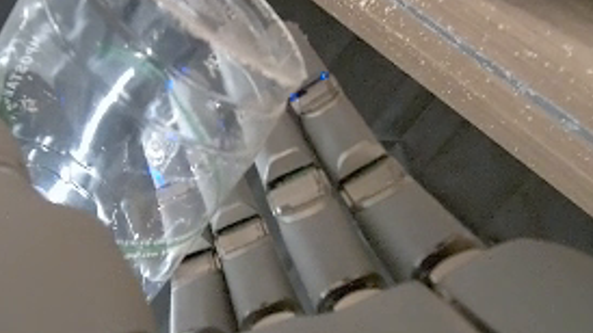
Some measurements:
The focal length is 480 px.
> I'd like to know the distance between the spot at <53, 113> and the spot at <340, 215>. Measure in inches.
about 2.7 in
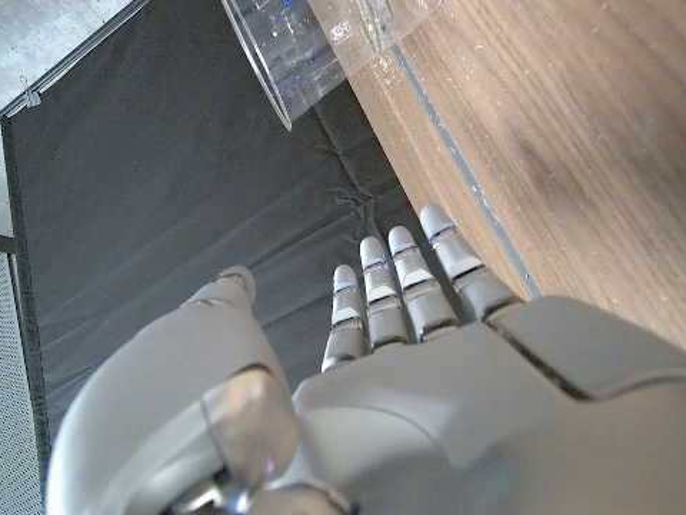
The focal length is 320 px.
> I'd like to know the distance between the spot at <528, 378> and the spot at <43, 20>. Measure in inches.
about 52.2 in
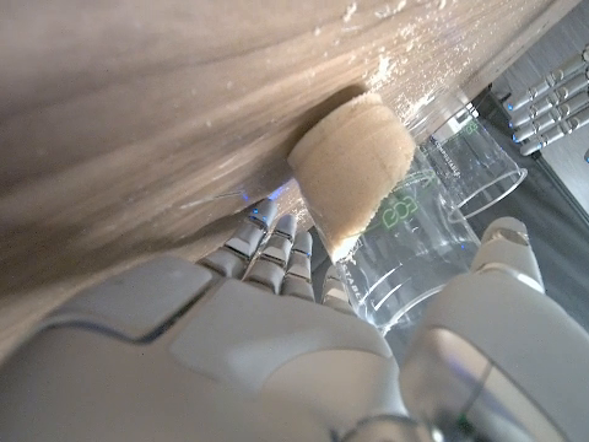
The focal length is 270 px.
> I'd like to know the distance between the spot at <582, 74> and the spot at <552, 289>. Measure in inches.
about 29.6 in
